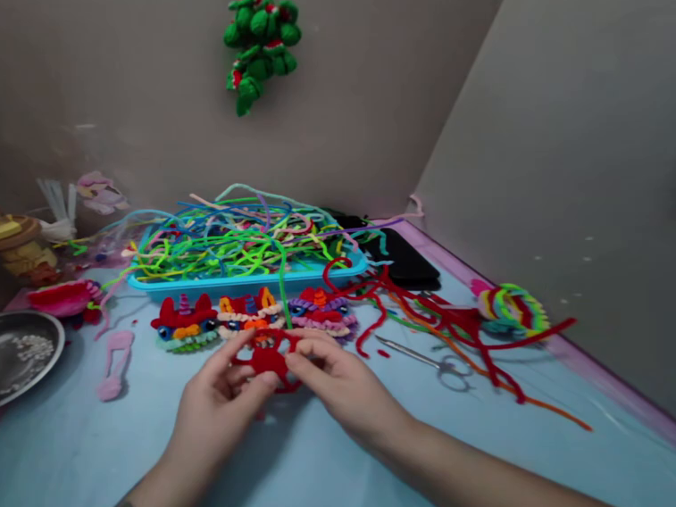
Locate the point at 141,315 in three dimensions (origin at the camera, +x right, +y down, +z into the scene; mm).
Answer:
(-287, 129, 365)

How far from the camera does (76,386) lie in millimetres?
271

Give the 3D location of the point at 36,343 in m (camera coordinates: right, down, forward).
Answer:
(-0.393, 0.168, 0.286)

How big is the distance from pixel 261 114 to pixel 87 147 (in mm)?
279

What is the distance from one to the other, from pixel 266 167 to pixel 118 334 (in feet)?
1.384

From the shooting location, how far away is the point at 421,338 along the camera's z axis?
44.0cm

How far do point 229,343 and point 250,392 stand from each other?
0.177 feet

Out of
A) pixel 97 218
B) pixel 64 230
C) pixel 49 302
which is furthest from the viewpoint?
pixel 97 218

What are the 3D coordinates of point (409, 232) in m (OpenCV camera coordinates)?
(0.138, -0.063, 0.672)

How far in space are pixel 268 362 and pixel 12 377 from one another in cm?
32.4

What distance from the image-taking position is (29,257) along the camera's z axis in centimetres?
28.7

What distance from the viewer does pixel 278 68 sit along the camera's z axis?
0.997 feet

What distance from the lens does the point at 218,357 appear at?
25.4 cm

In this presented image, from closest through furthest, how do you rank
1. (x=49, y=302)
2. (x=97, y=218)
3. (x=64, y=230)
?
(x=49, y=302)
(x=64, y=230)
(x=97, y=218)

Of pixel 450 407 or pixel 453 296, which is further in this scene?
pixel 453 296

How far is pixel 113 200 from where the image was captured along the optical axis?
1.285 ft

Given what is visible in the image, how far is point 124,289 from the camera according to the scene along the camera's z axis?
1.269ft

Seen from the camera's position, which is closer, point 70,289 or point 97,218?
point 70,289

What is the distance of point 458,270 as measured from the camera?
0.588m

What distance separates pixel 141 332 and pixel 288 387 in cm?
22.1

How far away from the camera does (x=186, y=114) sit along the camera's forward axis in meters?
0.361

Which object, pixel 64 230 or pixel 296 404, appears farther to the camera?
pixel 64 230

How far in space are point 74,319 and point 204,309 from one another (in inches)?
8.22
